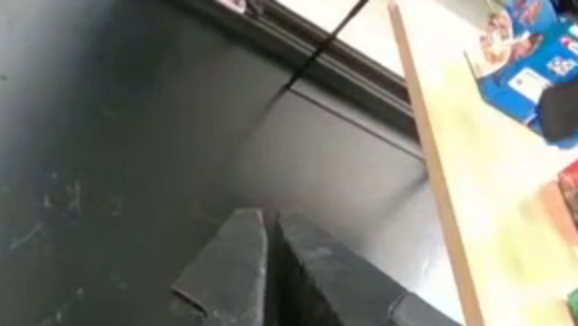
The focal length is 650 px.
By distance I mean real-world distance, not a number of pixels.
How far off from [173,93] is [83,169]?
0.130 m

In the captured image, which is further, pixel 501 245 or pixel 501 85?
pixel 501 85

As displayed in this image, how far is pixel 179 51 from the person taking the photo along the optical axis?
22.48 inches

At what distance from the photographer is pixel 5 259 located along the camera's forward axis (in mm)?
344

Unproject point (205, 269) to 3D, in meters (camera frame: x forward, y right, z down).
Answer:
(0.082, -0.011, 0.013)

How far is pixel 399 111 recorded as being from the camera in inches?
28.31

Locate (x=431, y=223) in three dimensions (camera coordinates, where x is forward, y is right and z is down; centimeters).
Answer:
(64.6, 13.4, 5.6)

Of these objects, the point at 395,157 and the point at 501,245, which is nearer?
the point at 501,245

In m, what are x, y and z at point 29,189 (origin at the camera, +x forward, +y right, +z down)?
(0.382, -0.158, 0.016)

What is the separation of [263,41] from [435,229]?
250 millimetres

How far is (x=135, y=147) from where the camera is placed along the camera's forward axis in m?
0.460

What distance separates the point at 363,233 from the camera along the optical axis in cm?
56.6

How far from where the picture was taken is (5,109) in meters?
0.407

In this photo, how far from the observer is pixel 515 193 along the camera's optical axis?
429 mm

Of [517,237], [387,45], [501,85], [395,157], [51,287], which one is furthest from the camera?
[387,45]

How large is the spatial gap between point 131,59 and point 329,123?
216 millimetres

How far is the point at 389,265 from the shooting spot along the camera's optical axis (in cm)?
55.9

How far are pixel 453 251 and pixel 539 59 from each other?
18.9 centimetres

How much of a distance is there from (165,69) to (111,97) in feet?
0.250

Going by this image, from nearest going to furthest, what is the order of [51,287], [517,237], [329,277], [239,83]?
1. [329,277]
2. [51,287]
3. [517,237]
4. [239,83]

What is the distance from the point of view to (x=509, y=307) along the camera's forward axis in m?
0.339

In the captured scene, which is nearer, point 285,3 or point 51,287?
point 51,287

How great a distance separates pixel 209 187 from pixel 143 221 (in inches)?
2.90
